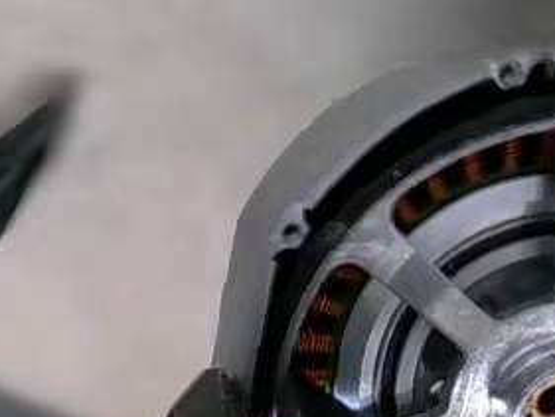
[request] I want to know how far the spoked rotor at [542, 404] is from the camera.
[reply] 9.9 centimeters
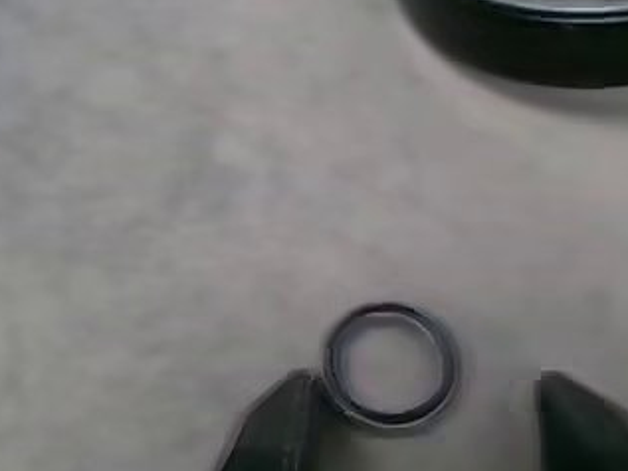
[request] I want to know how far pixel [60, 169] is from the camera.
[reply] 12.8 centimeters
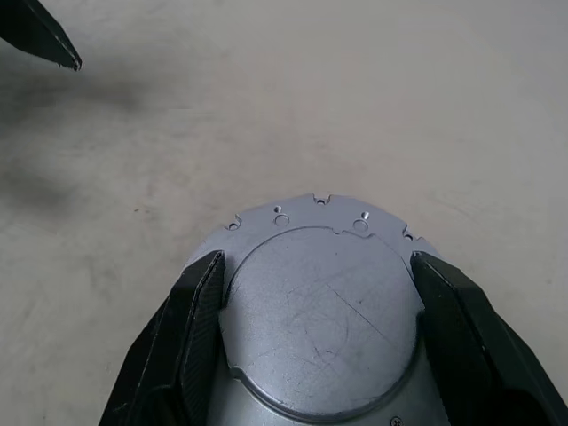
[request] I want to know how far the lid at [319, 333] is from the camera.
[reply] 8.9 centimeters
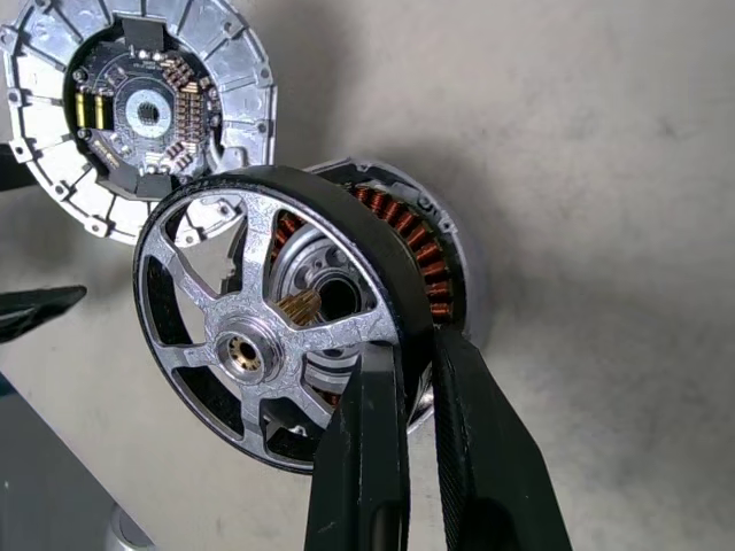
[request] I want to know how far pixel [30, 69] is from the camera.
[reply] 14.6 centimeters
